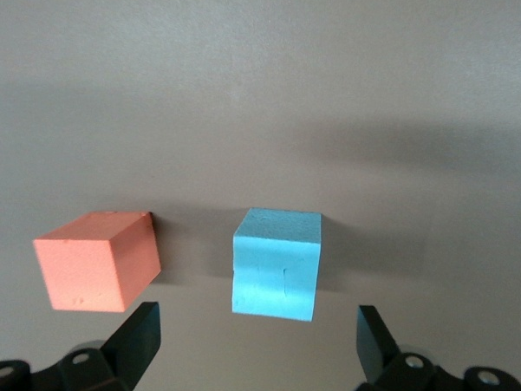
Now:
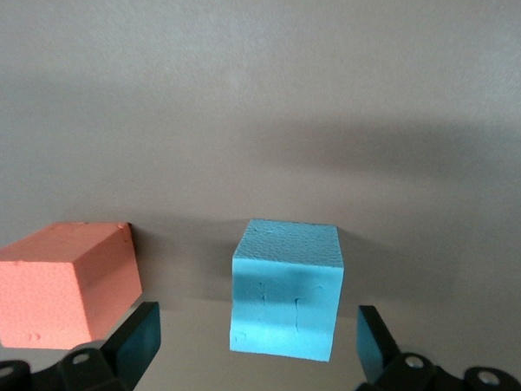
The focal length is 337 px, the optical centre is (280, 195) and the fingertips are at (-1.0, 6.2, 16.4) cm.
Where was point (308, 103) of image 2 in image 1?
[295, 112]
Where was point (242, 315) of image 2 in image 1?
[241, 283]
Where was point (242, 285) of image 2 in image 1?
[241, 258]
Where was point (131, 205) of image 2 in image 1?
[152, 197]
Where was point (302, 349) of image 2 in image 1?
[290, 311]
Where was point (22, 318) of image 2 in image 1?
[69, 285]
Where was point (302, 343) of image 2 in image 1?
[290, 306]
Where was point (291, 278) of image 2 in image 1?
[279, 252]
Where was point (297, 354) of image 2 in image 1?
[286, 315]
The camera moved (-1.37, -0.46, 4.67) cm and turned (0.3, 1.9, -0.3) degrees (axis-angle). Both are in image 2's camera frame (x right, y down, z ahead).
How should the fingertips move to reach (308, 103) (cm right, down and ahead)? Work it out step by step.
Same point in image 1: (295, 112)
Lens distortion: small
Corrected for the turn = (295, 112) rotated by (-0.3, -1.9, 0.3) degrees = (284, 114)
Parallax in x = 284 − 308 = -24 px
Pixels from centre = 284 − 280 = 4 px
Depth = (focal length × move right − pixels from centre × move ahead) ÷ parallax = (337 × (-1.37) − 4 × 4.67) ÷ (-24) = (-461.69 − 18.68) ÷ (-24) = -480.37 ÷ (-24) = 20.0 cm
Right of the camera = (x − centre x) × depth ÷ focal length = (308 − 280) × 20.0 ÷ 337 = 1.7 cm
Down from the camera = (y − centre y) × depth ÷ focal length = (103 − 195) × 20.0 ÷ 337 = -5.5 cm
Offset = (right, down, depth) − fingertips = (1.7, -5.5, 20.0) − (-1.0, 6.2, 16.4) = (2.7, -11.7, 3.6) cm
If I closed now, would that point be between the fingertips? no
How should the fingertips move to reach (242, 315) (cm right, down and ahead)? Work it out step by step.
Same point in image 1: (241, 283)
Lens distortion: small
Corrected for the turn = (241, 283) rotated by (-0.3, -1.9, 0.3) degrees = (229, 285)
Parallax in y = 285 − 315 = -30 px
Pixels from centre = 285 − 195 = 90 px
Depth = (focal length × move down − pixels from centre × move ahead) ÷ parallax = (337 × (-0.46) − 90 × 4.67) ÷ (-30) = (-155.02 − 420.3) ÷ (-30) = -575.32 ÷ (-30) = 19.2 cm
Right of the camera = (x − centre x) × depth ÷ focal length = (242 − 280) × 19.2 ÷ 337 = -2.2 cm
Down from the camera = (y − centre y) × depth ÷ focal length = (315 − 195) × 19.2 ÷ 337 = 6.8 cm
Offset = (right, down, depth) − fingertips = (-2.2, 6.8, 19.2) − (-1.0, 6.2, 16.4) = (-1.2, 0.6, 2.8) cm
If I closed now, would that point be between the fingertips? no
